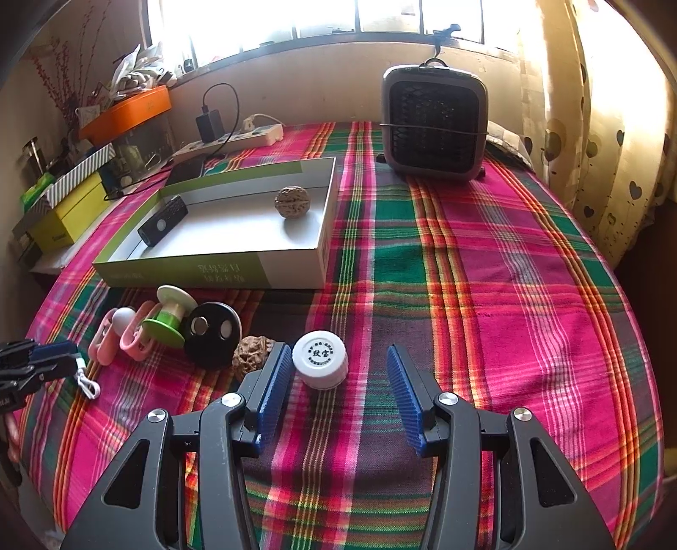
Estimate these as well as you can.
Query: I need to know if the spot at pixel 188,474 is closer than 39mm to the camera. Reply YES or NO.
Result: NO
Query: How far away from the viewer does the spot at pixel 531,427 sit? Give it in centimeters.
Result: 5.4
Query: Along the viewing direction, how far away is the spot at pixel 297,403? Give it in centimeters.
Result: 12.4
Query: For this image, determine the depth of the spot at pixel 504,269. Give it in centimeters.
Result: 17.0
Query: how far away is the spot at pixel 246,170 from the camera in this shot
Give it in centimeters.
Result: 25.7
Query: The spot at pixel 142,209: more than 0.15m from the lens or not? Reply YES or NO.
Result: YES
